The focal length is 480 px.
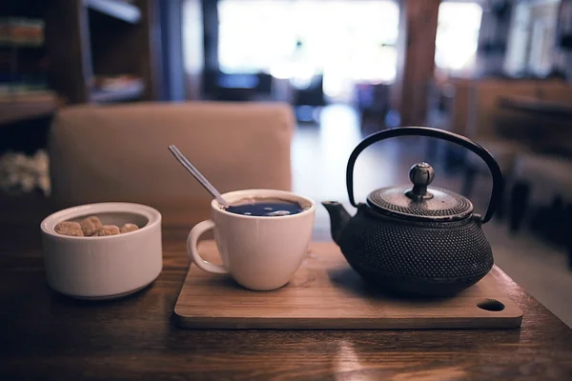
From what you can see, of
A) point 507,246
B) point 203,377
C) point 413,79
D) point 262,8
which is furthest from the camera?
point 262,8

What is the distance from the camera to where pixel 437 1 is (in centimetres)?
627

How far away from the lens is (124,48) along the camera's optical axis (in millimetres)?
2445

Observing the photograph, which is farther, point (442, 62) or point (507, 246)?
point (442, 62)

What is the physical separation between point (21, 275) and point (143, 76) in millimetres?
2043

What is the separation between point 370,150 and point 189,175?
15.2ft

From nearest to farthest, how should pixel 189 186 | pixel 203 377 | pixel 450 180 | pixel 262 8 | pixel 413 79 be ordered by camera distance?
pixel 203 377 < pixel 189 186 < pixel 450 180 < pixel 413 79 < pixel 262 8

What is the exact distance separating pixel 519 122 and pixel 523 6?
540 cm

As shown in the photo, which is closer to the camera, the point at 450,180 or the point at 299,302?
the point at 299,302

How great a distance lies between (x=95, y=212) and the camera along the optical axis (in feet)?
2.17

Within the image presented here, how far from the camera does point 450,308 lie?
548 mm

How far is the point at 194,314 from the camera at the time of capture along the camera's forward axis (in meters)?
0.52

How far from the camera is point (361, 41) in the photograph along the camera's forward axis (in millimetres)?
10000

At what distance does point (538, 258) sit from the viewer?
2.45m

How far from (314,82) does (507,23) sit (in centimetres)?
330

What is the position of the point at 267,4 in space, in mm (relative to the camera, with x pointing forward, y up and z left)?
(9484, 3700, 369)

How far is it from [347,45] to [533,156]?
7.80m

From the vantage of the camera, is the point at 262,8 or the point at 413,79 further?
the point at 262,8

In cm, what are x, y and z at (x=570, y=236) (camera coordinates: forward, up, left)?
(252, -24, -150)

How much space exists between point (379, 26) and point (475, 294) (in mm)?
10105

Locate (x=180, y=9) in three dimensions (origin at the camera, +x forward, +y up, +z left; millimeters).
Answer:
(7855, 2986, 1732)

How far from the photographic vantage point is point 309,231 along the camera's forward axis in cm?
57

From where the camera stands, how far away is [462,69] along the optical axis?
31.9 feet
